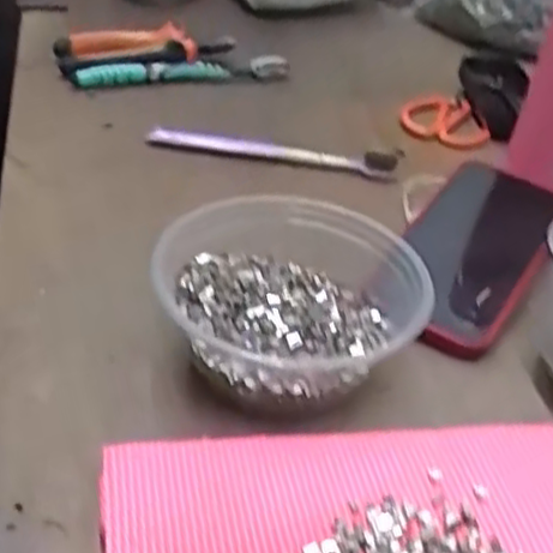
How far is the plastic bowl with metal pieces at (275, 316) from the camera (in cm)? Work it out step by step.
Edge pixels: (157, 298), (435, 298)
Real span across the line of sight ≈ 15.0 cm
Span in the image = 435 - 157 = 278 px
Focal length ≈ 810 px
Depth = focal length * real span / span in the image = 810 * 15.0 / 278 = 43.7 cm
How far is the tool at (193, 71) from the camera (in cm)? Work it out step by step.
Edge pixels: (69, 77), (289, 66)
Real span across the line of sight ≈ 19.2 cm
Span in the image = sqrt((289 - 69)^2 + (77 - 66)^2) = 220 px
Depth = focal length * real span / span in the image = 810 * 19.2 / 220 = 70.7 cm
